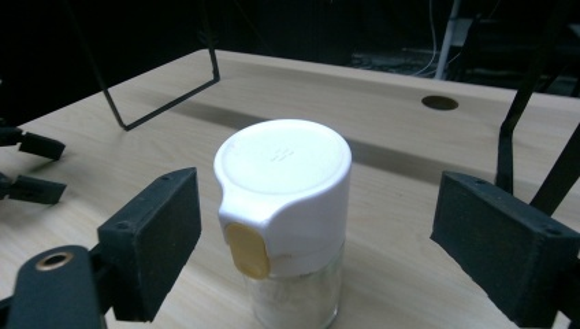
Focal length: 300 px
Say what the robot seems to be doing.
The gripper seems to be lining up its open jaws to grasp a container on the table.
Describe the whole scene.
A clear container with a white lid and a yellow tab stands on a light wooden tabletop, between two dark gripper jaws. Thin black frames stand on the table to the left and right, and there is a round dark hole toward the back. The background beyond the table is mostly dark, with some cables visible.
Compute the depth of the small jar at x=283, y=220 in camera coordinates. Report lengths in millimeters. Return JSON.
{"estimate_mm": 110}
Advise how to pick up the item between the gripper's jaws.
Grip its sides gently and keep it upright.
